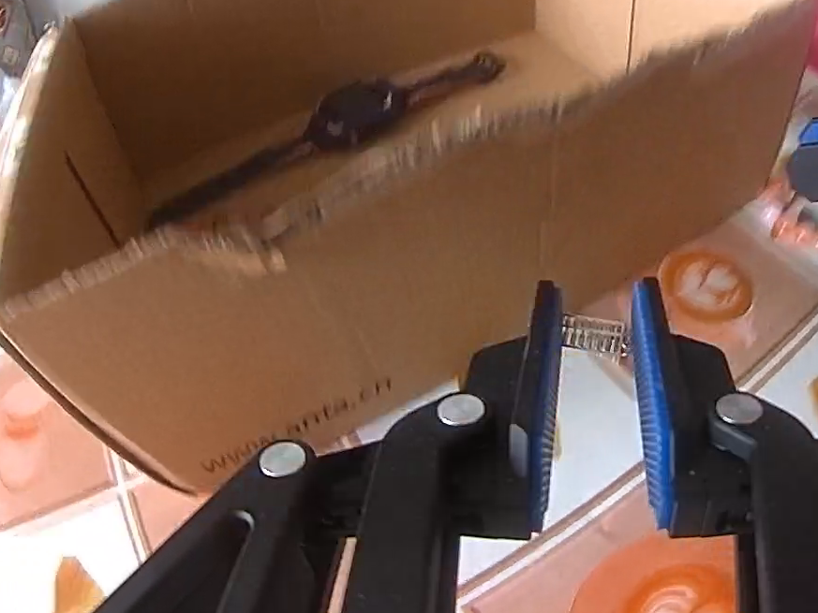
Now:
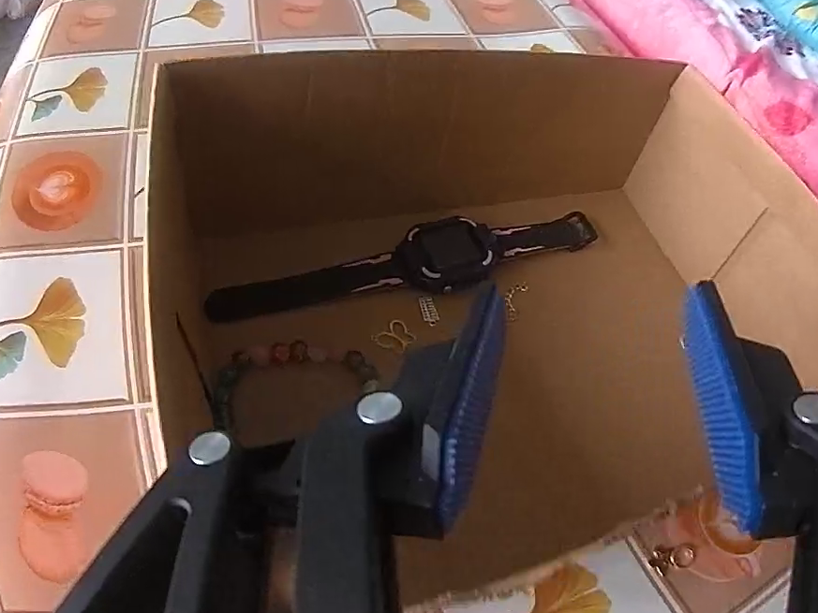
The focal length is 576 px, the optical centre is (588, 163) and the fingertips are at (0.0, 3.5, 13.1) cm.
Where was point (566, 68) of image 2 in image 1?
out of view
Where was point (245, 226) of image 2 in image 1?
[179, 149]
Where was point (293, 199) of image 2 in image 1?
[211, 109]
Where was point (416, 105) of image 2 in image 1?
out of view
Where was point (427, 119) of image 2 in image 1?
out of view
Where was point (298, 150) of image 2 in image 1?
[198, 58]
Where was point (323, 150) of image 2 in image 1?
[219, 52]
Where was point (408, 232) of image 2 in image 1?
[315, 105]
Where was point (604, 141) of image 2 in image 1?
out of view
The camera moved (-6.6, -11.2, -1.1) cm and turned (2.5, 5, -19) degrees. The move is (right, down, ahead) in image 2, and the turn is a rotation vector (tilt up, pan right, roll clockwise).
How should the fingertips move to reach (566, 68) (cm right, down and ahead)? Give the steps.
In image 1: out of view, so can't triangulate
Depth ≈ 31.5 cm
Right of the camera = (x − centre x) × depth ÷ focal length = (566 − 588) × 31.5 ÷ 576 = -1.2 cm
Down from the camera = (y − centre y) × depth ÷ focal length = (68 − 163) × 31.5 ÷ 576 = -5.2 cm
Offset = (right, down, depth) − fingertips = (-1.2, -5.2, 31.5) − (0.0, 3.5, 13.1) = (-1.2, -8.7, 18.4) cm
Between the fingers? no
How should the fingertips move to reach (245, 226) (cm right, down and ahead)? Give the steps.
In image 1: (179, 149)
Lens distortion: too large to triangulate
Depth ≈ 26.7 cm
Right of the camera ≈ -18.3 cm
Down from the camera ≈ 3.4 cm
Offset = (right, down, depth) − fingertips = (-18.3, 3.4, 26.7) − (0.0, 3.5, 13.1) = (-18.3, -0.1, 13.6) cm
Between the fingers? no
